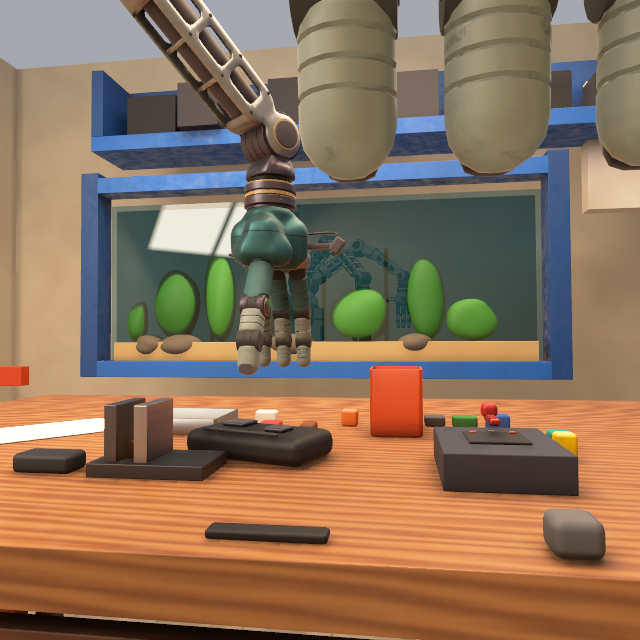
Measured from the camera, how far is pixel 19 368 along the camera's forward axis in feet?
5.656

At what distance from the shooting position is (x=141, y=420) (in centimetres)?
75.8

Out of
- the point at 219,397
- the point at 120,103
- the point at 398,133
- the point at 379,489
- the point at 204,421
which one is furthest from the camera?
the point at 120,103

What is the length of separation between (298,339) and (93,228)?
4.744 ft

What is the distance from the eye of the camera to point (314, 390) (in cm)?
274.8

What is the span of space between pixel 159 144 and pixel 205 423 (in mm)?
1485

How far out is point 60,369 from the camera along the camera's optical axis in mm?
2949

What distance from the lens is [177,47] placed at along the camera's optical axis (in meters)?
0.790

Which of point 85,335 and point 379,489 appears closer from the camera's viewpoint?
point 379,489

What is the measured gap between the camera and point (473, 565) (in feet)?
1.527

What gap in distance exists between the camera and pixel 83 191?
2109 mm

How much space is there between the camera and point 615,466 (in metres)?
0.807

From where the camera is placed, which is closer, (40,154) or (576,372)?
(576,372)

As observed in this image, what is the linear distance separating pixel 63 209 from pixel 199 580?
2914mm

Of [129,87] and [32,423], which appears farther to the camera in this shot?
[129,87]

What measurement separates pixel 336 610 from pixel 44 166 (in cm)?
313.8

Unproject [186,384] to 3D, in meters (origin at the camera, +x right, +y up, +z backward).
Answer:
(-0.692, -0.334, -2.845)

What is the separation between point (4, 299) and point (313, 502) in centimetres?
284.0

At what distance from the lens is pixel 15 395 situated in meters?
2.984

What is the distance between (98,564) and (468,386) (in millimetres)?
2329

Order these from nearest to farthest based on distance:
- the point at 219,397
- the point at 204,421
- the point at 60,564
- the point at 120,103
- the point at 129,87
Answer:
the point at 60,564 → the point at 204,421 → the point at 219,397 → the point at 120,103 → the point at 129,87

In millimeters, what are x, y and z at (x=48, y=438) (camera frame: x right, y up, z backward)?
(-517, -226, -1046)

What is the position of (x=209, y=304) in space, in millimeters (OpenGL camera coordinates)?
(-416, 58, -2065)
